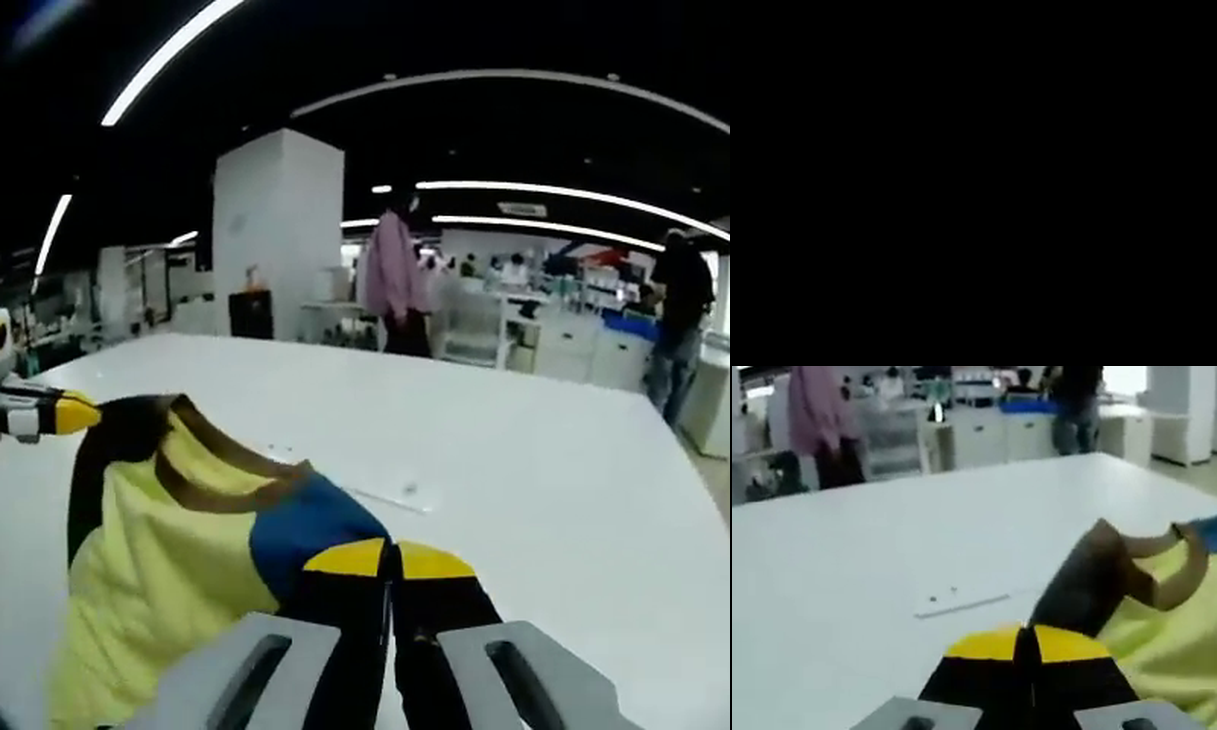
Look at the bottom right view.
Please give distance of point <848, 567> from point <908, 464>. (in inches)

68.0 inches

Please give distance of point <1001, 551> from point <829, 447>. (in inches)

51.0 inches

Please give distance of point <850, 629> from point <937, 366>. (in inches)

232.6 inches

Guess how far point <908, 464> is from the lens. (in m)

2.082 meters

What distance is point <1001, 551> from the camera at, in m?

0.507 meters

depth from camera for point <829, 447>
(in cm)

140.1 centimeters

